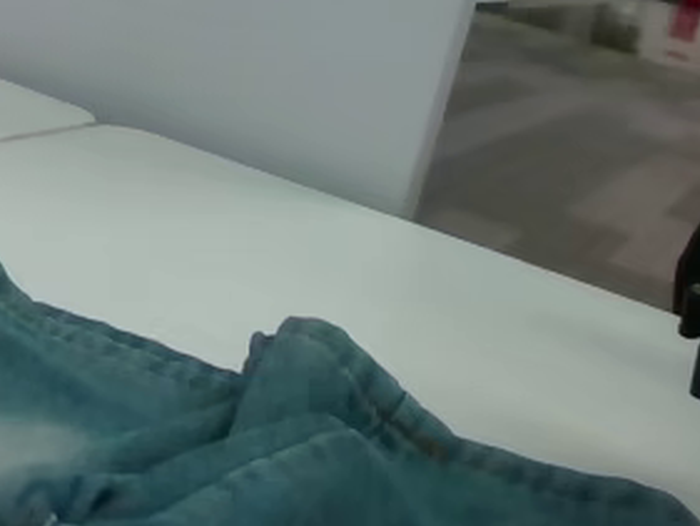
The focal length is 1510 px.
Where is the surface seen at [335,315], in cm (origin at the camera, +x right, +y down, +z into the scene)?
(-0.7, 2.5, 71.1)

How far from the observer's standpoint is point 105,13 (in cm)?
100.8

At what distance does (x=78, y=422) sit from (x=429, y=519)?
0.12 metres

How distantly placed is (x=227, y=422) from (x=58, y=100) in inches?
21.84

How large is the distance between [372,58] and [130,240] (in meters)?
0.28

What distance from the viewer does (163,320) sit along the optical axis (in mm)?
640

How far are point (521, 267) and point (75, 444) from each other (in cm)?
45.5

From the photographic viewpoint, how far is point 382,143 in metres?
0.96

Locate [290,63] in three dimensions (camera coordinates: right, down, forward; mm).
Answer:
(-38, -129, 974)

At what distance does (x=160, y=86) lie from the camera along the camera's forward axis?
1006 mm

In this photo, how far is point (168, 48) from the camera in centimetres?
99.9

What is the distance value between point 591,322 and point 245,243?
188 millimetres

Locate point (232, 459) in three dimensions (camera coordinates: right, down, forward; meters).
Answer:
(-0.033, 0.055, 0.426)

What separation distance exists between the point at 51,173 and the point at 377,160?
0.776 ft

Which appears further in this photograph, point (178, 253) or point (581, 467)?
point (178, 253)

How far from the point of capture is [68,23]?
3.342 ft

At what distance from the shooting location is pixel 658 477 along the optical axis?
624 millimetres

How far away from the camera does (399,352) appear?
68.5cm

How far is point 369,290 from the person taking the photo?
2.513 feet
